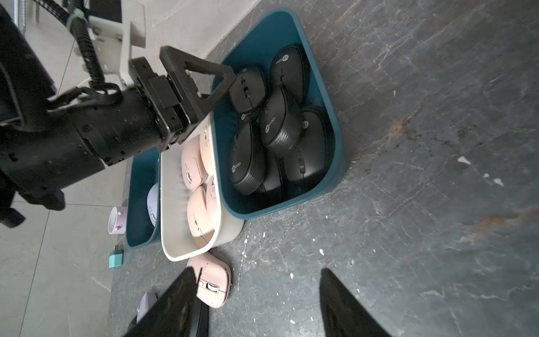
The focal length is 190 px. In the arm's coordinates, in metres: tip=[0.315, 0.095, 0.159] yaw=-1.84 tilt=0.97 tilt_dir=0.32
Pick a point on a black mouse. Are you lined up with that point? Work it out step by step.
Black mouse: pixel (290, 69)
Spot straight below the gripper: (345, 251)
Error right in the image: about -0.035 m
Error up in the image: about 0.218 m
Image right, in the arm's axes = (cos(yaw), sin(yaw)) = (cos(-1.84), sin(-1.84)) = (-0.266, -0.964)
Image up, in the arm's axes = (-sin(yaw), cos(yaw)) = (0.964, -0.266)
Move = error right * image right + error up * image up = -0.035 * (-0.266, -0.964) + 0.218 * (0.964, -0.266) = (0.219, -0.024) m
New position = tip + move = (0.315, 0.095) + (0.219, -0.024) = (0.534, 0.071) m
Length of the move = sqrt(0.219^2 + (-0.024)^2) = 0.220 m
Lined up (within 0.02 m)? 0.220 >= 0.02, so no
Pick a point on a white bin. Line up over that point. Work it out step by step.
White bin: pixel (180, 248)
Spot straight below the gripper: (345, 251)
Error right in the image: about -0.264 m
Error up in the image: about -0.011 m
Image right, in the arm's axes = (cos(yaw), sin(yaw)) = (cos(-1.84), sin(-1.84)) = (-0.266, -0.964)
Image up, in the arm's axes = (-sin(yaw), cos(yaw)) = (0.964, -0.266)
Move = error right * image right + error up * image up = -0.264 * (-0.266, -0.964) + (-0.011) * (0.964, -0.266) = (0.060, 0.257) m
New position = tip + move = (0.315, 0.095) + (0.060, 0.257) = (0.375, 0.352) m
Length of the move = sqrt(0.060^2 + 0.257^2) = 0.264 m
Already lined up (within 0.02 m)? 0.264 >= 0.02, so no
